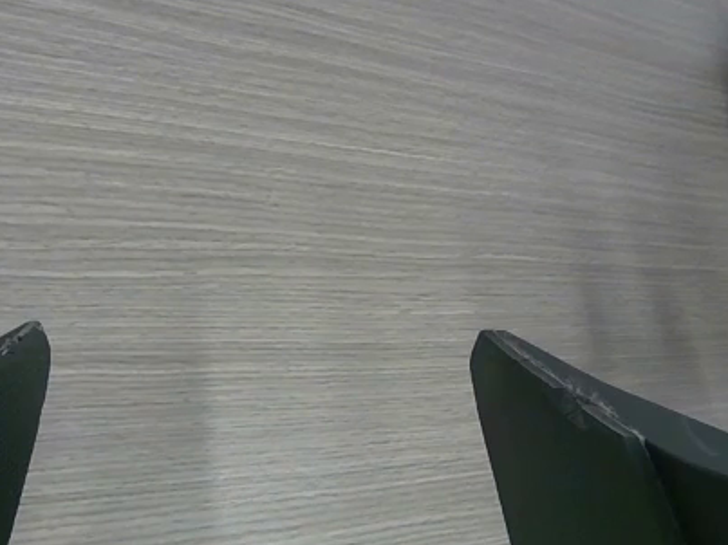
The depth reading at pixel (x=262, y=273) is 29.2 centimeters.
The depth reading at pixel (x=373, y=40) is 36.9 centimeters.
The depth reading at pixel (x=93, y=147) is 26.6 centimeters.
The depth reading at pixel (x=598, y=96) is 46.6 centimeters.
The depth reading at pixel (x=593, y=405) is 10.8 centimeters.
